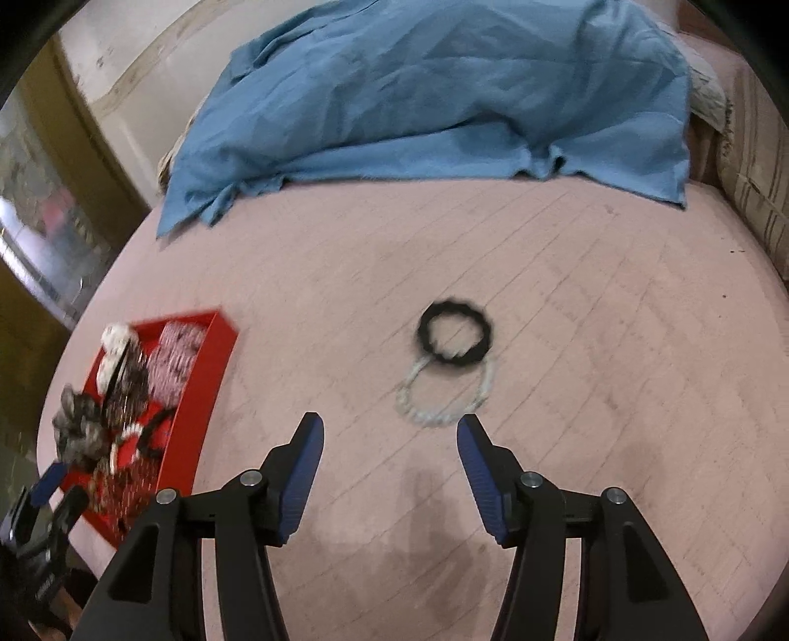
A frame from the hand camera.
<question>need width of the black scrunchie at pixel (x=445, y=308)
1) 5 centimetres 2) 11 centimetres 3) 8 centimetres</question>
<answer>1</answer>
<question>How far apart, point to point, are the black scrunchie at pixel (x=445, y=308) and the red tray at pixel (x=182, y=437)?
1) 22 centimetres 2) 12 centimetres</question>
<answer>1</answer>
